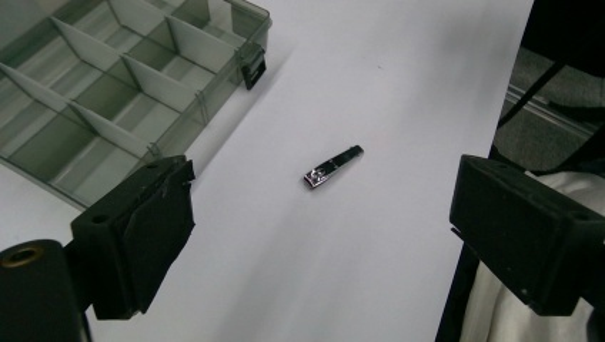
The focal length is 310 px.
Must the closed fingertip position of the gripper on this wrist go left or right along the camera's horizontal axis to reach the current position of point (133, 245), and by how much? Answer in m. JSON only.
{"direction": "left", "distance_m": 0.047}

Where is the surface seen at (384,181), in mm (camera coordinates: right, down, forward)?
(65, 8, 248)

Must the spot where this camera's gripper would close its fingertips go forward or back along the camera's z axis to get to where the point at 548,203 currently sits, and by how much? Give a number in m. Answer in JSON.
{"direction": "back", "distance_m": 0.042}

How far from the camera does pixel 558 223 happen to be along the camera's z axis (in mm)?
64

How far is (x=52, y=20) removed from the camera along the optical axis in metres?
0.222

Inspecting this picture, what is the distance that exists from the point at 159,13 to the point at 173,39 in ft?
0.073

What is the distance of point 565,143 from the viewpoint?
935mm

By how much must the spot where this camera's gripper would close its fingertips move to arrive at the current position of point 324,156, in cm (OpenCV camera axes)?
(0.8, -1.4, 13.9)

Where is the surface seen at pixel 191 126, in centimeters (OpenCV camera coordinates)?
(-8.0, -3.3, 22.3)

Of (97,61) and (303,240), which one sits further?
(97,61)

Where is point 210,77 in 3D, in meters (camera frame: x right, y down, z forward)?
(-0.080, -0.081, 0.267)

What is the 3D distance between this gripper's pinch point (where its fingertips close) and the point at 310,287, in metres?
0.122

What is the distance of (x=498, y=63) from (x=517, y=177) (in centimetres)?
30.6

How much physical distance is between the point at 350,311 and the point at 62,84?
0.280 m

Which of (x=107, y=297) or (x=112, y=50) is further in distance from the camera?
(x=112, y=50)

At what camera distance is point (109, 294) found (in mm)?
64

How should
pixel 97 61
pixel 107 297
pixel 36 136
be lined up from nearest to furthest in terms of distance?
pixel 107 297 → pixel 36 136 → pixel 97 61

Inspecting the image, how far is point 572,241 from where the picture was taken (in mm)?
63

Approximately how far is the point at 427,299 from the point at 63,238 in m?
0.247

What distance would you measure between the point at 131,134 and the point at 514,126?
1.071 m

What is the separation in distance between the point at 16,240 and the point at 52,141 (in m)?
0.067

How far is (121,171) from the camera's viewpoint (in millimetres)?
223

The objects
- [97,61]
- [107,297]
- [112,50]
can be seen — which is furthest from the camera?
[97,61]

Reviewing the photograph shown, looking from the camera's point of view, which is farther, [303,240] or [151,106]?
[151,106]

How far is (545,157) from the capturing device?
906 millimetres

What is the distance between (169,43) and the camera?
25.6 centimetres

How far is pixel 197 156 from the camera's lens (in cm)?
23.6
